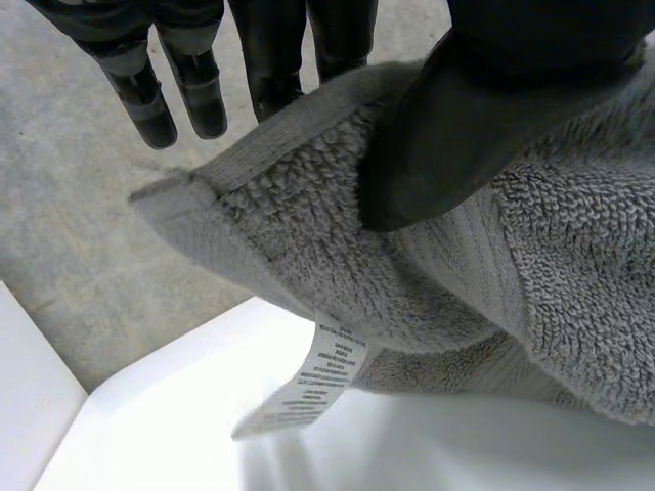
Operator: I'd like the distance from the camera to the spot at pixel (389,50). No need to be exact.
Robot: Roughly 63 cm
Operator: Distance of the spot at pixel (145,177) from the lens? No need to be exact.
Robot: Roughly 56 cm
Operator: distance from camera to the spot at pixel (59,149)? No need to be exact.
Robot: Roughly 53 cm
Operator: i need the depth for the spot at pixel (62,213)
No need to be exact.
Robot: Roughly 54 cm
Operator: For this image, determine the depth of the spot at pixel (100,115). No need to be exact.
Robot: Roughly 54 cm
Operator: From this vantage point, how far off is the spot at pixel (76,81)? No need to be exact.
Robot: Roughly 52 cm
Operator: How much distance separates the camera from the spot at pixel (117,353)? No need to be exact.
Robot: Roughly 59 cm
